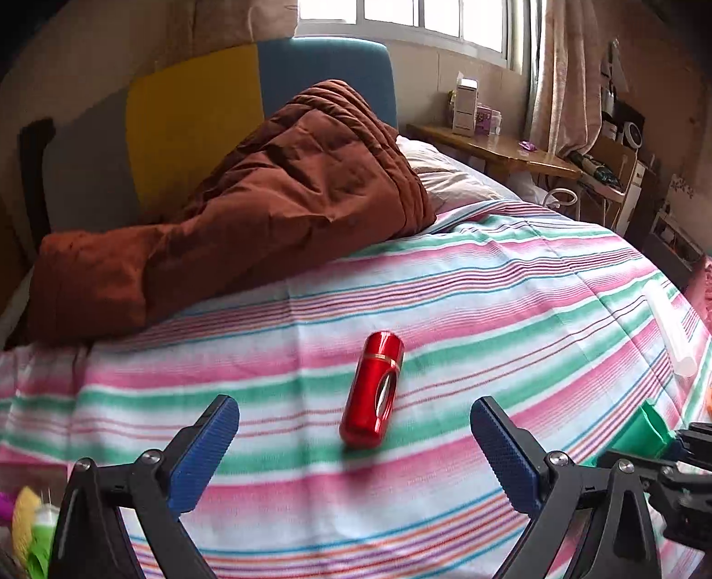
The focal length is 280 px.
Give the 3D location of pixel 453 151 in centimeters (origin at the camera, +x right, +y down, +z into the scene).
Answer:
(31.4, -45.3, 79.4)

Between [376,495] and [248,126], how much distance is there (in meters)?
0.753

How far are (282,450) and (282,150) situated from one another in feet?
1.013

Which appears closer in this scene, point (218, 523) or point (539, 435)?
point (218, 523)

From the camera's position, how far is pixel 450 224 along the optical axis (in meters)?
0.344

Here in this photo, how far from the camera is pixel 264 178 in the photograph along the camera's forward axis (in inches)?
9.91

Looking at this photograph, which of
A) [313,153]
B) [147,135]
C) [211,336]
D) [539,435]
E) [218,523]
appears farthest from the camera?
[147,135]

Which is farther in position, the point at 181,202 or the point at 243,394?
the point at 181,202

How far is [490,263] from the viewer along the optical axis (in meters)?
0.270

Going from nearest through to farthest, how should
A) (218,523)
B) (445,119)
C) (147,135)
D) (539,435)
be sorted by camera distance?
1. (218,523)
2. (539,435)
3. (147,135)
4. (445,119)

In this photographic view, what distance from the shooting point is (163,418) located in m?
0.137

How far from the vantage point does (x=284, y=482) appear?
0.119m

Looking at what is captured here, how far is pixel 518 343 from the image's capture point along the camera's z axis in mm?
193

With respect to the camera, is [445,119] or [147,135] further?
[445,119]

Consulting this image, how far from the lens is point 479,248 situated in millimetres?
289

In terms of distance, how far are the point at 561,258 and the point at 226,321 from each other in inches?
15.02

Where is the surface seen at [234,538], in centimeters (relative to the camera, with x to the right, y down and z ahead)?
(-6.2, 12.3, 8.9)

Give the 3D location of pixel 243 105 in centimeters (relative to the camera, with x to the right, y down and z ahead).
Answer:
(-27.6, -46.7, 55.2)

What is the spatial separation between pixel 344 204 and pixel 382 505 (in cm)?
24.3

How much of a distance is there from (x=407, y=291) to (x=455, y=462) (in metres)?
0.142

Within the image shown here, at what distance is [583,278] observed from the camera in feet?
0.849

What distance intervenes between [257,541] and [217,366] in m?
0.119

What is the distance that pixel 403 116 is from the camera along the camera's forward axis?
0.969 m
